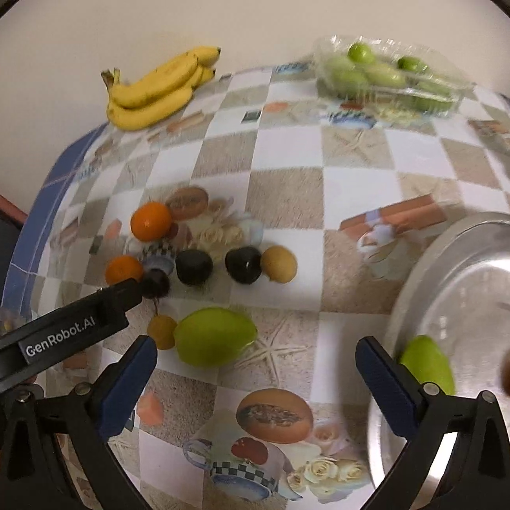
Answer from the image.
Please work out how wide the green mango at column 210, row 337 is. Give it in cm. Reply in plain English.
For the green mango at column 210, row 337, the width is 3.7 centimeters.
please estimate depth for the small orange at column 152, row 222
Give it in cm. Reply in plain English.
The small orange at column 152, row 222 sits 19.4 centimeters from the camera.
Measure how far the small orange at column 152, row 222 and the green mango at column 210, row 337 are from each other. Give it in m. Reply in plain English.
Measured point to point, the small orange at column 152, row 222 and the green mango at column 210, row 337 are 0.117 meters apart.
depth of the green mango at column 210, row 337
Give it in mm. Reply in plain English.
The camera sees the green mango at column 210, row 337 at a depth of 140 millimeters.
